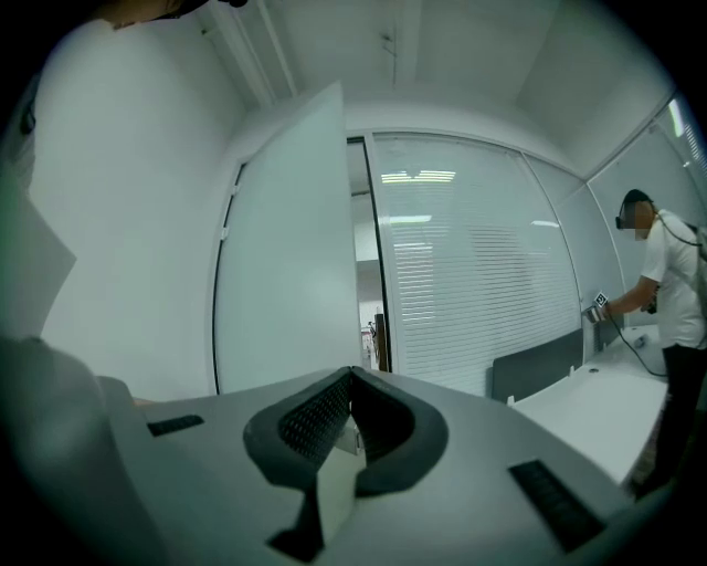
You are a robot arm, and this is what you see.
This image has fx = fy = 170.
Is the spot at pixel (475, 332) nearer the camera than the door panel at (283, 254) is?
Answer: yes
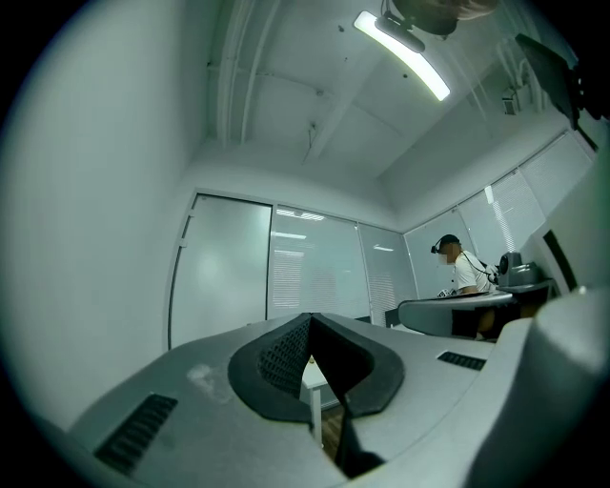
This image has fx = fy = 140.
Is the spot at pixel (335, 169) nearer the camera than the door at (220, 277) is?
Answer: no
